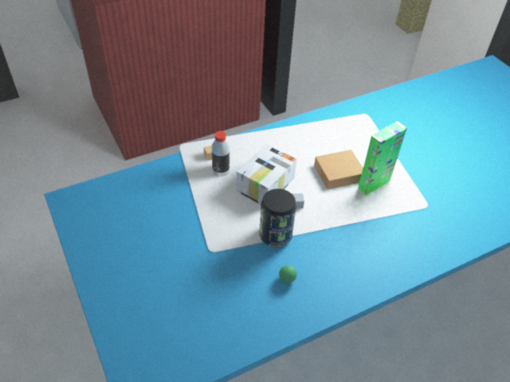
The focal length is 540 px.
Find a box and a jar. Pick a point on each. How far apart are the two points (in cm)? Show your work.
Box: at (265, 173), depth: about 140.8 cm
Jar: at (277, 217), depth: about 125.6 cm
Gap across the image: about 11.2 cm
Depth gap = 140.8 - 125.6 = 15.2 cm
Straight-line distance = sqrt(gap across the image^2 + depth gap^2) = sqrt(11.2^2 + 15.2^2) = 18.9 cm
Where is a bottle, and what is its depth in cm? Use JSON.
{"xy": [221, 155], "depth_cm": 144.3}
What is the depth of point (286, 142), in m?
1.61
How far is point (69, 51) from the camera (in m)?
3.16
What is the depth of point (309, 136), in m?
1.63
